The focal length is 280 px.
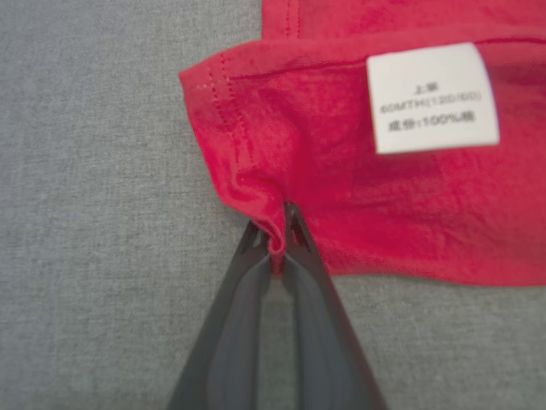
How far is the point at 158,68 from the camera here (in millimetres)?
117

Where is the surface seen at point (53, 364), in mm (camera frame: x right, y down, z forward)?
(-75, 55, 90)

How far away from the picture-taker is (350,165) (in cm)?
9.2

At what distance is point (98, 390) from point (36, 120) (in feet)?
0.373

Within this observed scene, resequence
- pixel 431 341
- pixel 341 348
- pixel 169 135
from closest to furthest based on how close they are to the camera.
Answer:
pixel 341 348 < pixel 431 341 < pixel 169 135

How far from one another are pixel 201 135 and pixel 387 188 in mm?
66

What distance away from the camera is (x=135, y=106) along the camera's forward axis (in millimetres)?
112

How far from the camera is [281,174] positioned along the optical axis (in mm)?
94

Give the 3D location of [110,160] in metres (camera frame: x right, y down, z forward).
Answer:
(-0.064, -0.018, 0.107)

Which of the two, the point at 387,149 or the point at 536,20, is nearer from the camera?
the point at 387,149

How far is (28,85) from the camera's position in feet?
0.404

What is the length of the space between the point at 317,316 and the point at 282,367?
3.5 cm

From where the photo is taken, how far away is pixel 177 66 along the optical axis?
0.116m

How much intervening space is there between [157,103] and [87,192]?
45 mm

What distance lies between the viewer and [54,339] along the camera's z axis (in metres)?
0.092

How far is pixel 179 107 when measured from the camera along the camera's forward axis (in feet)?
0.361

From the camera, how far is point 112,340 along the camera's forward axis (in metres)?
0.091

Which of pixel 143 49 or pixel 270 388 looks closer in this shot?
pixel 270 388

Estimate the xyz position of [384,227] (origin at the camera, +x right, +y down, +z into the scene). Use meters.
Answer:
(0.037, 0.007, 0.094)

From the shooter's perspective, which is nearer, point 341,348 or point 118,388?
point 341,348

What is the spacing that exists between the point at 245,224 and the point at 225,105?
41 mm

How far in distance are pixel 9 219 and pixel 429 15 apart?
19.0 cm

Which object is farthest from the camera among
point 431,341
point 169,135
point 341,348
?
point 169,135
